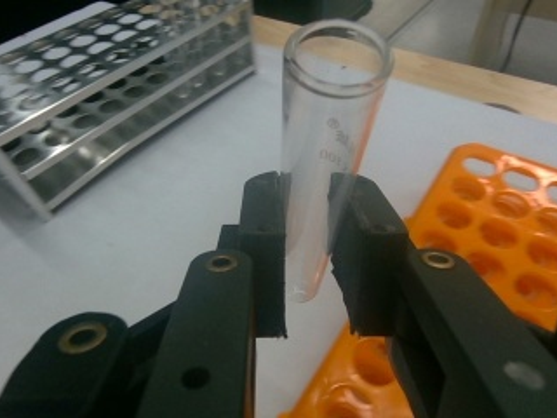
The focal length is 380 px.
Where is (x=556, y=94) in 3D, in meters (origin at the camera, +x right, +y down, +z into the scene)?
(0.279, -0.115, 0.376)

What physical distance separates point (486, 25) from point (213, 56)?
1402 mm

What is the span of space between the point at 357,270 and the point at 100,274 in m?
0.208

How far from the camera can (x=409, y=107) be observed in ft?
1.116

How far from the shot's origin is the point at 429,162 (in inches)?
11.46

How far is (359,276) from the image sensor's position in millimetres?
81

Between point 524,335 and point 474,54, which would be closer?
point 524,335

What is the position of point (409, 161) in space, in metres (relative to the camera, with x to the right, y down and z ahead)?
(0.102, -0.037, 0.293)

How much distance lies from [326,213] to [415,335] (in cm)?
3.1

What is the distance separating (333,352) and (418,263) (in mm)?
92

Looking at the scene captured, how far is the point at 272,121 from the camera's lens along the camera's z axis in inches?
13.25

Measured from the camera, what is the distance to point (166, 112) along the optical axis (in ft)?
1.056

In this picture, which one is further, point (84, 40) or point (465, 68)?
point (465, 68)

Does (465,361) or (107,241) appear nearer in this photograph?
(465,361)

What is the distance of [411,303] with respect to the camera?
73 millimetres

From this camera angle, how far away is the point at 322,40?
6.9cm

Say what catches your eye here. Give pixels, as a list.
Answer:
- glass tube (326, 148)

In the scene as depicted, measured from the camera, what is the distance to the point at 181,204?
0.908 feet
